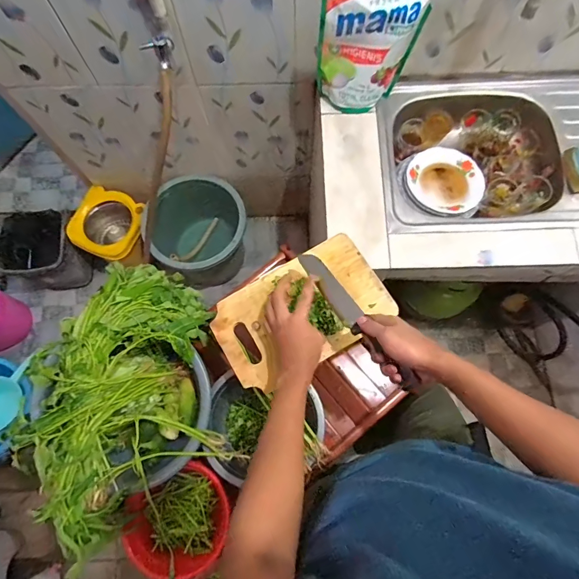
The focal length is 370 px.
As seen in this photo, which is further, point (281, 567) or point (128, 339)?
point (128, 339)

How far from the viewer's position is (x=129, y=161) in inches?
48.84

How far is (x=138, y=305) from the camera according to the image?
26.88 inches

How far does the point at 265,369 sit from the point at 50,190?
1.573m

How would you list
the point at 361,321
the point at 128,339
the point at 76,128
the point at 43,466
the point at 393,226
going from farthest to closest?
the point at 76,128
the point at 393,226
the point at 128,339
the point at 43,466
the point at 361,321

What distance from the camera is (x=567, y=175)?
86.1cm

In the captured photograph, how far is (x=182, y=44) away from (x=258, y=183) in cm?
53.6

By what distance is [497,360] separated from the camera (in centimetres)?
140.1

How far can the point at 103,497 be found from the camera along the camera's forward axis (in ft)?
1.986

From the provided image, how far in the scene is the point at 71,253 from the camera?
142.3cm

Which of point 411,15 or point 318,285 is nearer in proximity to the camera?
point 318,285

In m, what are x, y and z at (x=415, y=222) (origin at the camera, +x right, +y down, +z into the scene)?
(0.277, -0.142, 0.839)

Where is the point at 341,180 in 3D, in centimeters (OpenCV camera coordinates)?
(11.7, -24.2, 86.5)

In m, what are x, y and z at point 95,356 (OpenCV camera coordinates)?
(-0.334, 0.118, 0.636)

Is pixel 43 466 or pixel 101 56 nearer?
pixel 43 466

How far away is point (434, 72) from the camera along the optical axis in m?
0.931

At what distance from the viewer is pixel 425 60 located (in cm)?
91.4

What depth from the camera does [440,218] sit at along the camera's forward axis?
2.775ft

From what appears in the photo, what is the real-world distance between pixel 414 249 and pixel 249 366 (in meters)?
0.442

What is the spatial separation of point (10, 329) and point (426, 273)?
1.519 m

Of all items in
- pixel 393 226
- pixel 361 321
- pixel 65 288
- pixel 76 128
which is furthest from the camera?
pixel 65 288

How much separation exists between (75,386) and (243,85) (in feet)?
2.639

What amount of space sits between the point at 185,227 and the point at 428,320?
994 mm
